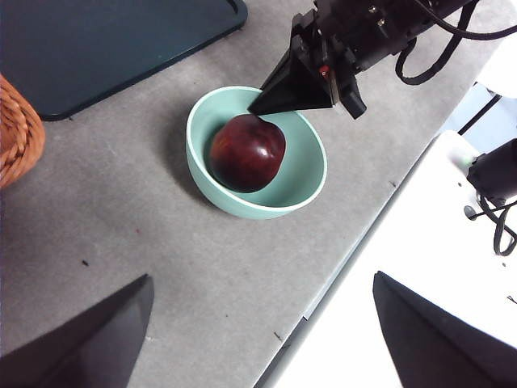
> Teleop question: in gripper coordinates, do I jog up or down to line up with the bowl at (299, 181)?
For pointing at the bowl at (299, 181), the required vertical shift in the gripper's frame is down.
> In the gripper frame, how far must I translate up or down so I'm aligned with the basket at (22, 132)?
From the hand camera's perspective, the basket is offset from the gripper centerline by 2.7 cm up.
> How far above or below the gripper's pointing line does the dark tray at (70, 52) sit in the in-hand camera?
The up/down move of the end effector in its own frame that lines it up with the dark tray is 7.4 cm up.
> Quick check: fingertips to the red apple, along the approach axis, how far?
In the gripper's forward direction, the gap from the tips to the red apple measures 17.6 cm.
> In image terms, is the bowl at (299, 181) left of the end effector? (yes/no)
no
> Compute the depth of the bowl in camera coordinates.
In this image, the depth of the bowl is roughly 32.6 cm.
